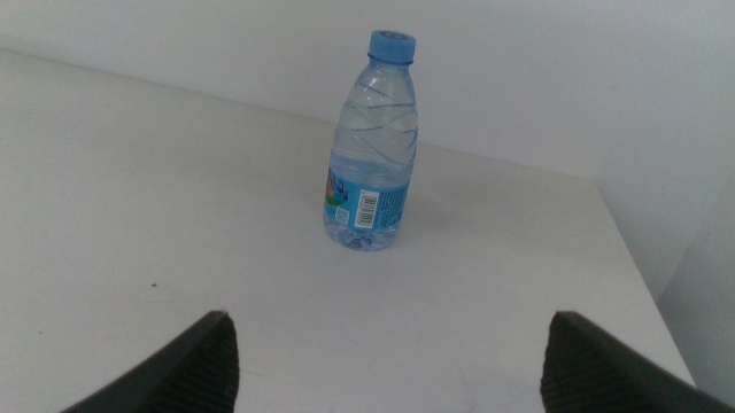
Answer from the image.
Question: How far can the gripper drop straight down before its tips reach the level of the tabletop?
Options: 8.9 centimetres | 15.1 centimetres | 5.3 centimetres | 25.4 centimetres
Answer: 15.1 centimetres

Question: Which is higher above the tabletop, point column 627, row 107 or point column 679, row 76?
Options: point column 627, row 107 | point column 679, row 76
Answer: point column 679, row 76

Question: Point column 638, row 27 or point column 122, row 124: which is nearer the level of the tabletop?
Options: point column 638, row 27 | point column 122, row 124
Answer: point column 122, row 124

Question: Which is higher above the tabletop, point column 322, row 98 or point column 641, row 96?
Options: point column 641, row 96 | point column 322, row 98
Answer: point column 641, row 96

